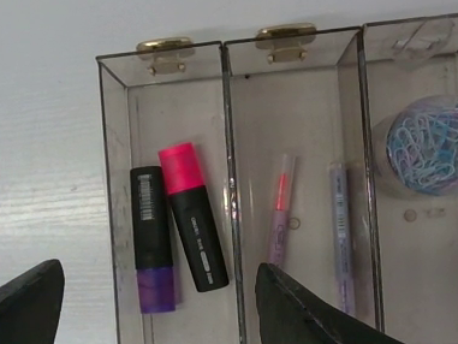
Toward the pink highlighter near column 283, row 179, the purple highlighter near column 153, row 249 must move in the image in this vertical direction: up.
The pink highlighter near column 283, row 179, when compared with the purple highlighter near column 153, row 249 in the photo, sits on the right.
